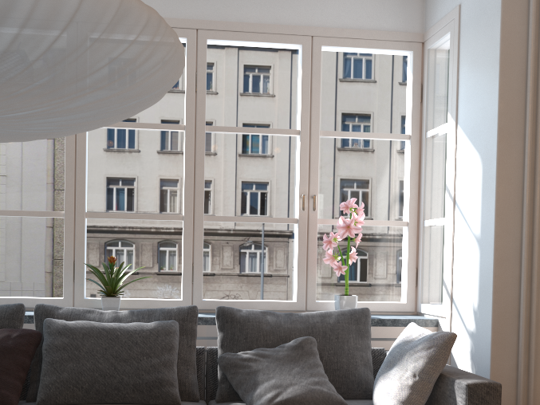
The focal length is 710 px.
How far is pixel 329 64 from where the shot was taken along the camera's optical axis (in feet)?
182

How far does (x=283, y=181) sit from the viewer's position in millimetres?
57747

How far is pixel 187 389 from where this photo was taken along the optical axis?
3350 millimetres

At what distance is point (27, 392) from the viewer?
3.37m

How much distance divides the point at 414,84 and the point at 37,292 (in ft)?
186

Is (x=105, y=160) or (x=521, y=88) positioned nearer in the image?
(x=521, y=88)

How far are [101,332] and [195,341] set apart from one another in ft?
1.59

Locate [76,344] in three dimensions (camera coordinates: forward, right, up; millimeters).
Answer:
(3221, -905, -661)

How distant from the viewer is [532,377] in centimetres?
340

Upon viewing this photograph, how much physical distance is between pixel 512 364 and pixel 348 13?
2.28 m

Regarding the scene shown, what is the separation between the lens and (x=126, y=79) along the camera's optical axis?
1639 millimetres

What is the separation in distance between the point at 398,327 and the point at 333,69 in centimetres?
5273

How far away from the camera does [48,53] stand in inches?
55.4

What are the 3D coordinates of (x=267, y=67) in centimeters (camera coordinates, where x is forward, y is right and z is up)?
(5860, -24, 1081)

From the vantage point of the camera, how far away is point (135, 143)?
59.3 meters

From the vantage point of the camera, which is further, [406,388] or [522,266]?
[522,266]

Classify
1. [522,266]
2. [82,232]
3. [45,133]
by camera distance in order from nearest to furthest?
1. [45,133]
2. [522,266]
3. [82,232]

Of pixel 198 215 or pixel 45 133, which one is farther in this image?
pixel 198 215

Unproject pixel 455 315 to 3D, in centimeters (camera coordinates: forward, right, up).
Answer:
(382, 100, -61)

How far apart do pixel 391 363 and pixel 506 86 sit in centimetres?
145

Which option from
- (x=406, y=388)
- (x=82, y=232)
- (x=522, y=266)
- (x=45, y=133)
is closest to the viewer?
(x=45, y=133)

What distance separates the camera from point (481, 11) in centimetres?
376

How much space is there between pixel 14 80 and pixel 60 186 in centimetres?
5904
